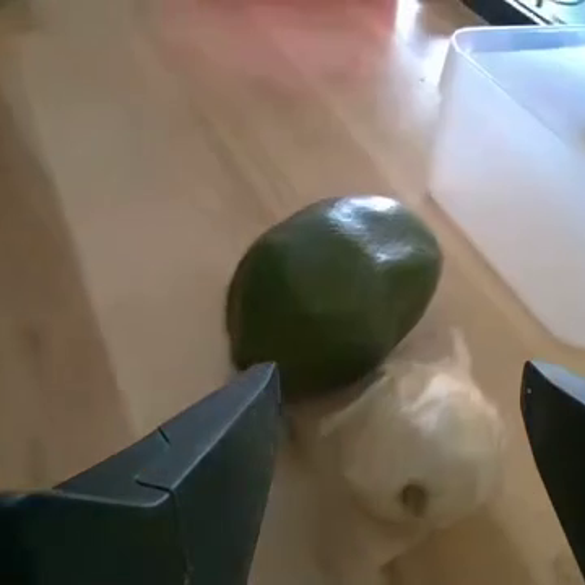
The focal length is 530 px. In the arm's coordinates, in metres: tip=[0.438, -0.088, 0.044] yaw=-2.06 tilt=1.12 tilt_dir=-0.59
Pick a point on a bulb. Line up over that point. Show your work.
Bulb: pixel (418, 439)
Spot straight below the gripper: (388, 431)
Offset right in the image ≈ 0.007 m
Offset up in the image ≈ -0.002 m
Image right, in the arm's axes = (cos(yaw), sin(yaw)) = (cos(-2.06), sin(-2.06)) = (-0.470, -0.883)
Image up, in the arm's axes = (-sin(yaw), cos(yaw)) = (0.883, -0.470)
Move = offset right · image right + offset up · image up = 0.007 · (-0.470, -0.883) + (-0.002) · (0.883, -0.470) = (-0.005, -0.005) m
Goal = tip + move = (0.438, -0.088) + (-0.005, -0.005) = (0.433, -0.093) m
Distance to move = √((-0.005)² + (-0.005)²) = 0.007 m
Lined up to begin with (within 0.02 m)? 0.007 < 0.02, so yes
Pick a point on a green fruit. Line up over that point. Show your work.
Green fruit: pixel (337, 293)
Spot straight below the gripper: (388, 431)
Offset right in the image ≈ -0.014 m
Offset up in the image ≈ 0.035 m
Image right, in the arm's axes = (cos(yaw), sin(yaw)) = (cos(-2.06), sin(-2.06)) = (-0.470, -0.883)
Image up, in the arm's axes = (-sin(yaw), cos(yaw)) = (0.883, -0.470)
Move = offset right · image right + offset up · image up = -0.014 · (-0.470, -0.883) + 0.035 · (0.883, -0.470) = (0.037, -0.004) m
Goal = tip + move = (0.438, -0.088) + (0.037, -0.004) = (0.475, -0.092) m
Distance to move = √(0.037² + (-0.004)²) = 0.037 m
Lined up to begin with (within 0.02 m)? 0.037 ≥ 0.02, so no
